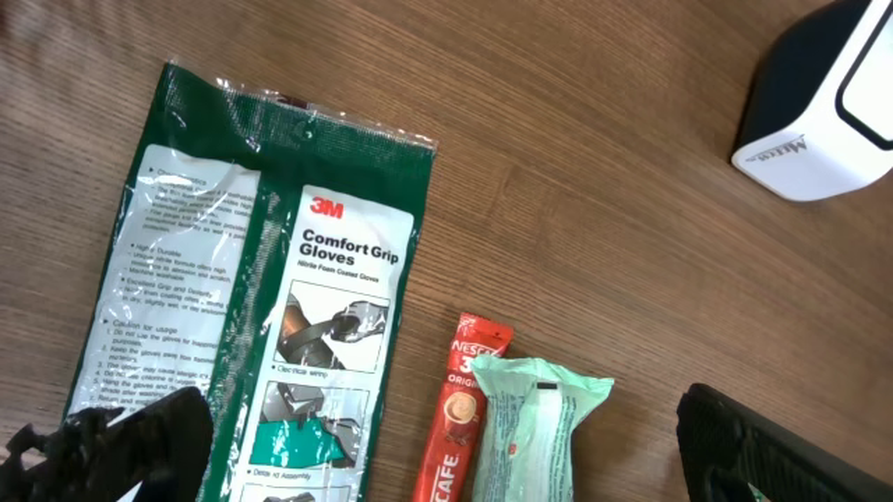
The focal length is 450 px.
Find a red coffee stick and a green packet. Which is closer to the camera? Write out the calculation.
Red coffee stick: pixel (482, 335), depth ≈ 25.1 cm
Green packet: pixel (268, 223), depth ≈ 21.2 cm
Depths: 21.2 < 25.1
Closer to the camera: green packet
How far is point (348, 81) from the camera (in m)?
0.243
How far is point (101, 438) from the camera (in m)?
0.069
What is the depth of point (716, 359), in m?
0.324
